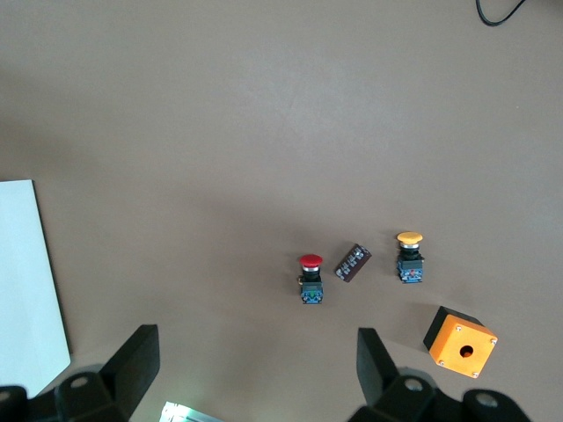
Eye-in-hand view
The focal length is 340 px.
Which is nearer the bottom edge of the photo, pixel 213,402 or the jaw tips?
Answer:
Pixel 213,402
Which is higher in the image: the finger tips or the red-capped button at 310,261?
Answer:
The red-capped button at 310,261
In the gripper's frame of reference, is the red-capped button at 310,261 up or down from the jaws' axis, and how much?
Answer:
66 mm down
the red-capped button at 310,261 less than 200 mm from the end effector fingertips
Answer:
No
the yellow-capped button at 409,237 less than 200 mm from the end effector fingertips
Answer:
No
